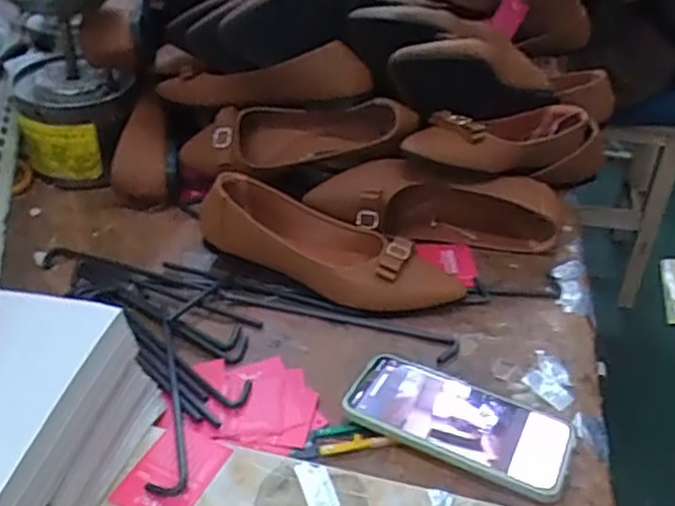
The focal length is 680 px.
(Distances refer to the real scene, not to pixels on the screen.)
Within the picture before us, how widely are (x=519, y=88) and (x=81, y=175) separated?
1.660 feet

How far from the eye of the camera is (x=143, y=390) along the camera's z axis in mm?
518

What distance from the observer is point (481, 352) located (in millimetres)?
581

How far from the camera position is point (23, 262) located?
68.4 cm

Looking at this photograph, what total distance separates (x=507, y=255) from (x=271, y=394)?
316 millimetres

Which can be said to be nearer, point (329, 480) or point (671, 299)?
point (329, 480)

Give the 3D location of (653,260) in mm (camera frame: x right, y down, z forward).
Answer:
(877, 22, 1896)

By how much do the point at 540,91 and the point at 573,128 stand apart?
0.207ft

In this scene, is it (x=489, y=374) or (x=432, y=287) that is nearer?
(x=489, y=374)

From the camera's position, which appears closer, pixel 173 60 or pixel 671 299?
pixel 173 60

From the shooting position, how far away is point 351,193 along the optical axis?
68.6 centimetres

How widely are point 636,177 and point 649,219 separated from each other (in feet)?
1.61

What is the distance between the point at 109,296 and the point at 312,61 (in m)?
0.30

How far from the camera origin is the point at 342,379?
55.9cm

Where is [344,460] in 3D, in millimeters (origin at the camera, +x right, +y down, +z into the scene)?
(5, 152, 495)

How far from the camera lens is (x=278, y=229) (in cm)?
67.9

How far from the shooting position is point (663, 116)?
1.64 metres

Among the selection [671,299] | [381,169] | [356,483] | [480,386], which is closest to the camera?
[356,483]

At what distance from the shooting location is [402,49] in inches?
27.63

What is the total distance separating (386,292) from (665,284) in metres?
1.50

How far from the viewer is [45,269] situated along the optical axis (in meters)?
0.67

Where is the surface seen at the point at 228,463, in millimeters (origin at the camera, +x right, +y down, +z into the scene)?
(-77, 149, 478)

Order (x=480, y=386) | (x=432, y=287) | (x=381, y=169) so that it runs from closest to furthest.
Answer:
(x=480, y=386)
(x=432, y=287)
(x=381, y=169)
